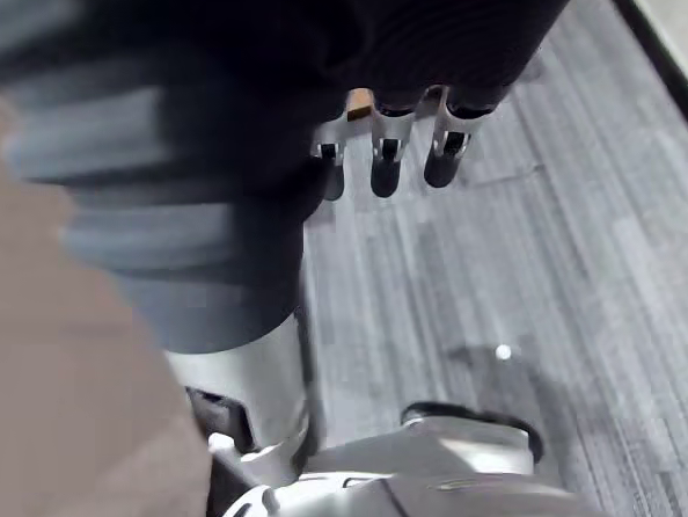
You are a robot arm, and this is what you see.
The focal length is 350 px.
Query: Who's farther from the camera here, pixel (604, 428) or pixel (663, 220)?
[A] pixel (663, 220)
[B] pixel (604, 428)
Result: A
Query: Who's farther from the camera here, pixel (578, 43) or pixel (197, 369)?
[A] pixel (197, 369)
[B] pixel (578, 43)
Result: B
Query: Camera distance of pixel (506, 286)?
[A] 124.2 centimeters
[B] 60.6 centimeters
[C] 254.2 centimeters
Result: B
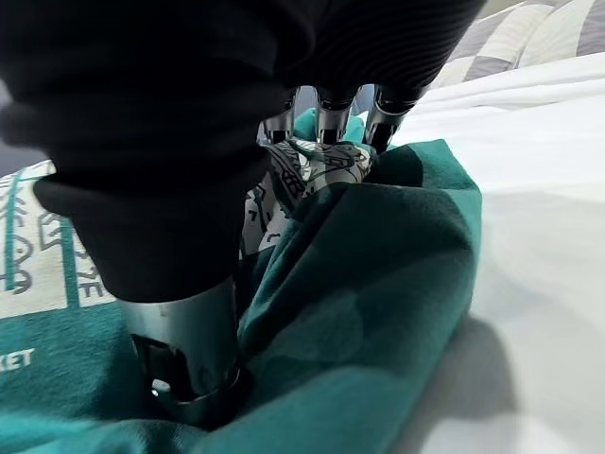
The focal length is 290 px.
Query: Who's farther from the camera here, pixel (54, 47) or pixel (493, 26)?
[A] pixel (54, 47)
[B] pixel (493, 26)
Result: B
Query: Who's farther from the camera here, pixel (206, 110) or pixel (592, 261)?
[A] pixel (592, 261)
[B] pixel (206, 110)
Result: A
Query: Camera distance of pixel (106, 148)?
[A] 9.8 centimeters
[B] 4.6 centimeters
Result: B
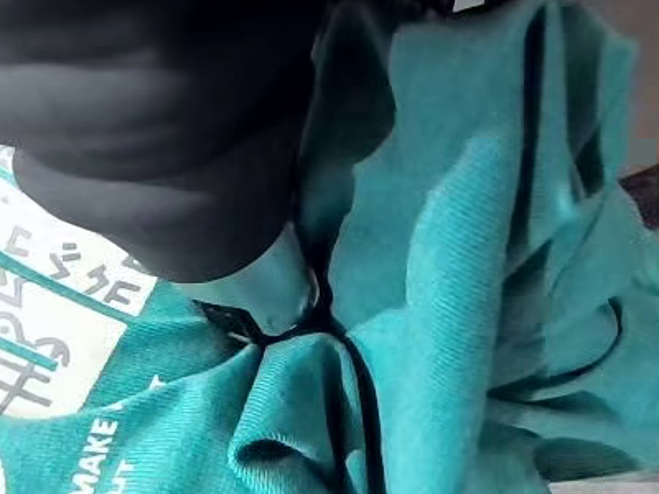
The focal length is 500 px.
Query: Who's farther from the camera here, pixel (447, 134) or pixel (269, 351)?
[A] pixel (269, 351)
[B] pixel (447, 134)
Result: A
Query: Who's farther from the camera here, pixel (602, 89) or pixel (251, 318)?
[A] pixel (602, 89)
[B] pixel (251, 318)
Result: B
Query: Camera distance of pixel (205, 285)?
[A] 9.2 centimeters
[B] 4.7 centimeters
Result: A
